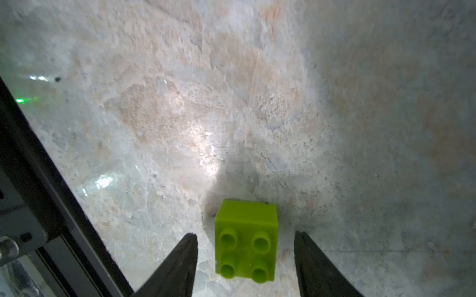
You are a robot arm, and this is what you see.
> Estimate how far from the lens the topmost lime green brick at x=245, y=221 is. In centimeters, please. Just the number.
8.4
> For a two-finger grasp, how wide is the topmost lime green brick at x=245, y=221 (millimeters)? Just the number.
31
